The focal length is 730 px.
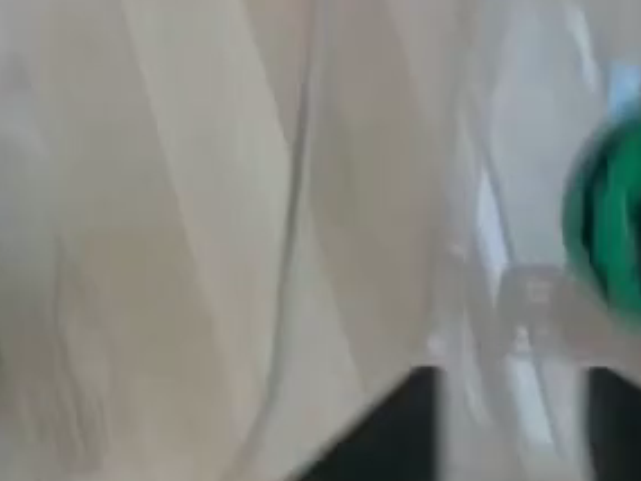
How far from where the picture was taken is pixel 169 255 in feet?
0.922

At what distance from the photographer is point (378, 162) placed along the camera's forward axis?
246 millimetres

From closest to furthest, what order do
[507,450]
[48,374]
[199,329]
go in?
[507,450] → [199,329] → [48,374]

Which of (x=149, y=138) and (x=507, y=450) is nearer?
(x=507, y=450)

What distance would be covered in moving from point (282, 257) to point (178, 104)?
6.9cm

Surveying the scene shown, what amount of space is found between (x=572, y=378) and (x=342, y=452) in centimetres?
16.2

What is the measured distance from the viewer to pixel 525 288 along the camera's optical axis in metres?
0.225

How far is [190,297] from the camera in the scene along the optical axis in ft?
0.911

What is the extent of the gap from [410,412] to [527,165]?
15.3 centimetres

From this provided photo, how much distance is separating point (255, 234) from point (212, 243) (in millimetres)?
18

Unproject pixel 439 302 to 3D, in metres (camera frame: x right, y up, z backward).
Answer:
(0.040, -0.020, -0.237)

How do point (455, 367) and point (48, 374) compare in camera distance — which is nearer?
point (455, 367)

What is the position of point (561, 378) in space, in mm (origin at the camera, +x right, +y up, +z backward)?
(76, -44, -220)

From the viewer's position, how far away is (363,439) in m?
0.081

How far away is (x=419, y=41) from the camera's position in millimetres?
240

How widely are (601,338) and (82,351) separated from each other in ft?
0.642

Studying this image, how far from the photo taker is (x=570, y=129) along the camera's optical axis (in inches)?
8.62

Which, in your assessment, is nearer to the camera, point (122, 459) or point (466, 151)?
point (466, 151)

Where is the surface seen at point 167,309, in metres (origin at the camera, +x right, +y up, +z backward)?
(-0.055, -0.026, -0.281)

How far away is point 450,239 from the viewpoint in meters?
0.236

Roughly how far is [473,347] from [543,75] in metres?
0.090

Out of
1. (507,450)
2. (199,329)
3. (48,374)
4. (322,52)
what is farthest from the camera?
(48,374)

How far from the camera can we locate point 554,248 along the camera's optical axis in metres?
0.221
